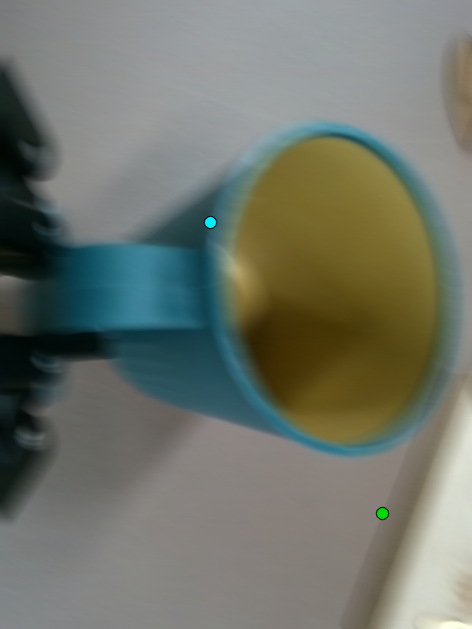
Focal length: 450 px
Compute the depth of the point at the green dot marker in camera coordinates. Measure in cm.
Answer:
25.5 centimeters
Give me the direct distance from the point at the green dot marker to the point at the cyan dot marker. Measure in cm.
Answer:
22.6 centimeters
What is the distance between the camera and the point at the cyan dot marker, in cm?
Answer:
9.8 centimeters
